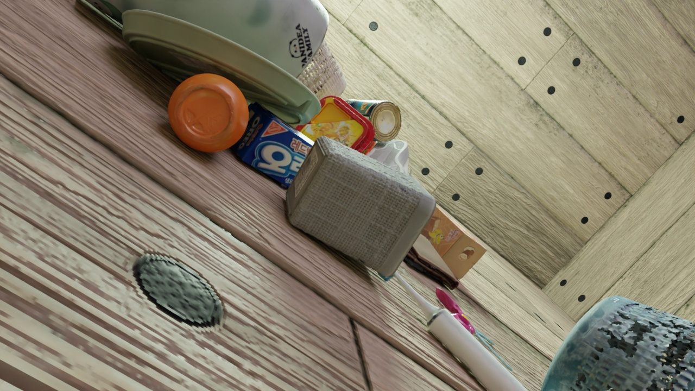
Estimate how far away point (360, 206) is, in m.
0.441
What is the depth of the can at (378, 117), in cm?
93.1
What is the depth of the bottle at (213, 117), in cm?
47.5
